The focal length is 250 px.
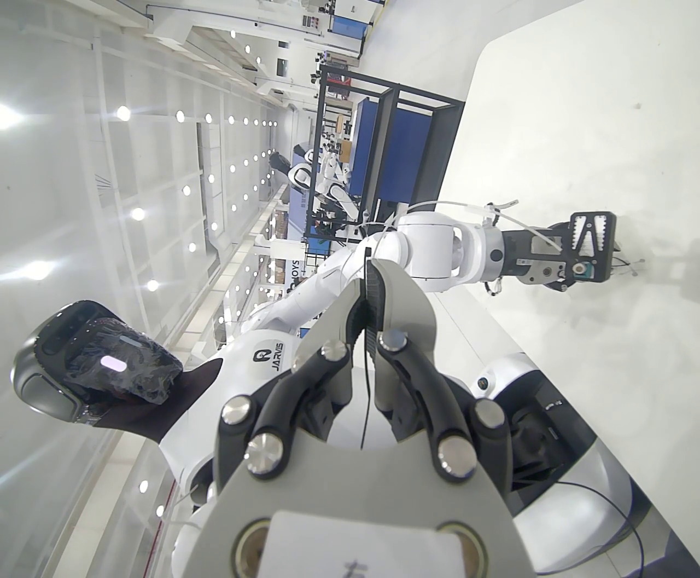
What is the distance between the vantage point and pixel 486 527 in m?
0.048

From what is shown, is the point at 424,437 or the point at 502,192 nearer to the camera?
the point at 424,437

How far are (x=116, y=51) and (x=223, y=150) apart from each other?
198.8cm

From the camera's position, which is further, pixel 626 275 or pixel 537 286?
pixel 537 286

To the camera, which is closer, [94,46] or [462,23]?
[462,23]

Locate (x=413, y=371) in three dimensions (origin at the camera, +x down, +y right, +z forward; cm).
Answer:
(3.2, 1.3, 7.6)

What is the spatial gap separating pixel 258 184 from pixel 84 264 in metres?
3.626

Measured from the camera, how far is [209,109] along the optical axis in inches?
177.52

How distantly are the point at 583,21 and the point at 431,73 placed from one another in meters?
2.503

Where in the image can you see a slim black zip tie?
(369, 398)

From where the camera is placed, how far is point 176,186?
392.7cm

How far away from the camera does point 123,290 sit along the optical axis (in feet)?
10.273

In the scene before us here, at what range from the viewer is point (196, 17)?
336.9 cm

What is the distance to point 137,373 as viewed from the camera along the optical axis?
432mm

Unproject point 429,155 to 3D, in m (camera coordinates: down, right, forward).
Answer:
(-0.741, 0.380, 1.569)

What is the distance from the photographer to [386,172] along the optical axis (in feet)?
5.561

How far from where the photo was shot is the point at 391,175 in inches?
67.35

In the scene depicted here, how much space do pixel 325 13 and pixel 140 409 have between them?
577.3 cm
